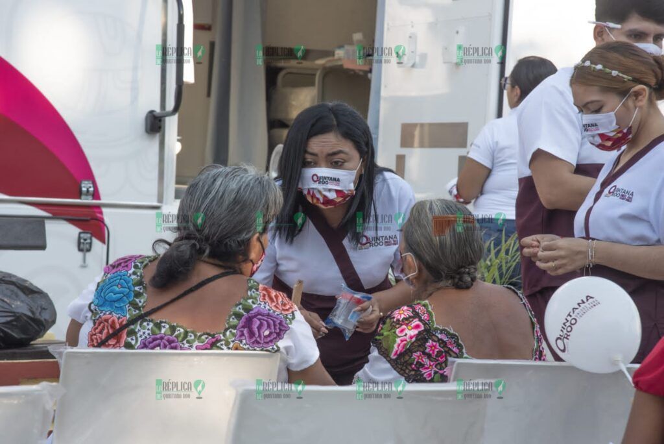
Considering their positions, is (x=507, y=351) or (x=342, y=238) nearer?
(x=507, y=351)

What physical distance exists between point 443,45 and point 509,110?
764 mm

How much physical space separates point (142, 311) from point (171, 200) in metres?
3.97

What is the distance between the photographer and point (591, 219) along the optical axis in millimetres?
4645

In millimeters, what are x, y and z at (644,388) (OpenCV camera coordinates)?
(541, 287, 2973)

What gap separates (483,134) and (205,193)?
3.98 m

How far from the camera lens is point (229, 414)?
12.7ft

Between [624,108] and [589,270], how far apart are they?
1.46ft

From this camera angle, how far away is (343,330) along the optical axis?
5.57 m

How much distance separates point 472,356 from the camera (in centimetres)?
445

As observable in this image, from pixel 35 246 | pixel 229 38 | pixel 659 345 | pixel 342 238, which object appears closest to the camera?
pixel 659 345

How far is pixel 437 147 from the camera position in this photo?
385 inches

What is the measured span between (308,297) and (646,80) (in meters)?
1.68

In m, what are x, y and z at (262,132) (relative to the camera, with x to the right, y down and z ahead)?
(-0.55, -0.71, 13.61)

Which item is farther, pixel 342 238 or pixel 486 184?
pixel 486 184

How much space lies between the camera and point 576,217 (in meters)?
4.87

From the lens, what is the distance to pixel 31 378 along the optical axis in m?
4.94

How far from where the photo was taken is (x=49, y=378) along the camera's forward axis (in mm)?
5000

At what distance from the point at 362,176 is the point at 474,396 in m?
2.39

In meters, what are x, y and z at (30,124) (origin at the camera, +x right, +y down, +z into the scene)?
(-1.32, -0.42, 7.49)

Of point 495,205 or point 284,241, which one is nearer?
point 284,241

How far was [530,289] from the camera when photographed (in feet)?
18.0

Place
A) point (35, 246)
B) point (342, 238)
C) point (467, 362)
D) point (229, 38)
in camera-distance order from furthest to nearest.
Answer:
point (229, 38)
point (35, 246)
point (342, 238)
point (467, 362)
